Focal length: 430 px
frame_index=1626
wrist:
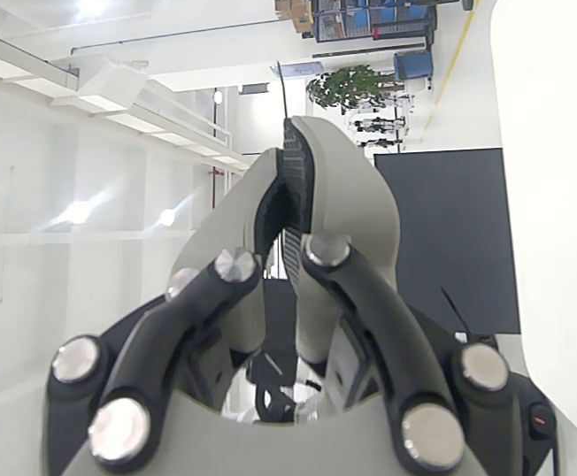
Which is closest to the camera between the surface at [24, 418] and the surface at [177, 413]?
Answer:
surface at [177, 413]
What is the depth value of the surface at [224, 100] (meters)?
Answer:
6.03
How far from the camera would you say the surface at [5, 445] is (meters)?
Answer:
3.51
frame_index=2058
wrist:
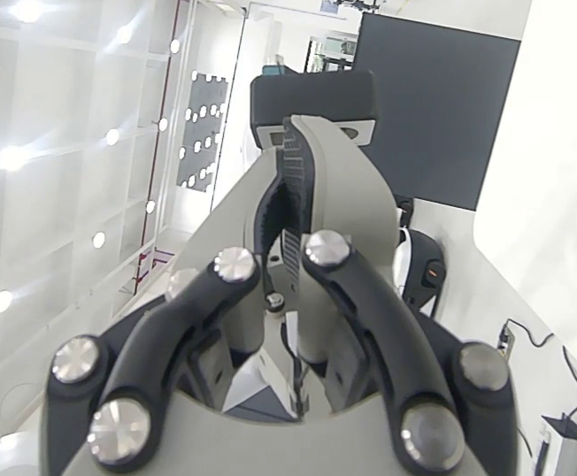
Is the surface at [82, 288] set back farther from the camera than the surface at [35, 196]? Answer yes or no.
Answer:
Yes.
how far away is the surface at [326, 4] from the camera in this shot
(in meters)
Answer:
5.56
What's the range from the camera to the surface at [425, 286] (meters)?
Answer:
2.58
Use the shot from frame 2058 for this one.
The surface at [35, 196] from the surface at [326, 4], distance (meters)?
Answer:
4.55
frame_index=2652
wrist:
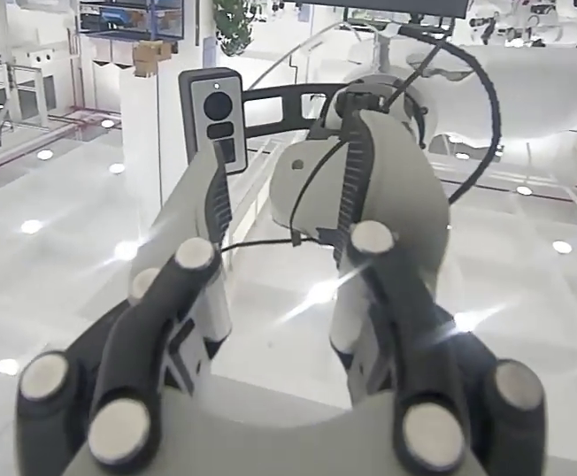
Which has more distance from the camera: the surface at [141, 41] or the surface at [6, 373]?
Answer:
surface at [141, 41]
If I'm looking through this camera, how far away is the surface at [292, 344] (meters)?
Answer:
4.18
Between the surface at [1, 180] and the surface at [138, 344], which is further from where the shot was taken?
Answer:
surface at [1, 180]
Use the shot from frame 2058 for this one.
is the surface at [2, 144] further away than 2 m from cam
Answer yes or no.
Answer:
Yes.
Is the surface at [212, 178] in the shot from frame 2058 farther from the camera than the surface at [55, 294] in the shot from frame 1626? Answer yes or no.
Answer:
Yes.
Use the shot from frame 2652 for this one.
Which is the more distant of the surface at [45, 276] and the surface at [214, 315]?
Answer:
surface at [45, 276]
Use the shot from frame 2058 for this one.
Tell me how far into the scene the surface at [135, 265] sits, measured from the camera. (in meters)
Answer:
6.69
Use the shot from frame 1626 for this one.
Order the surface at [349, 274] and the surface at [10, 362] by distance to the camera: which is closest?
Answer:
surface at [349, 274]
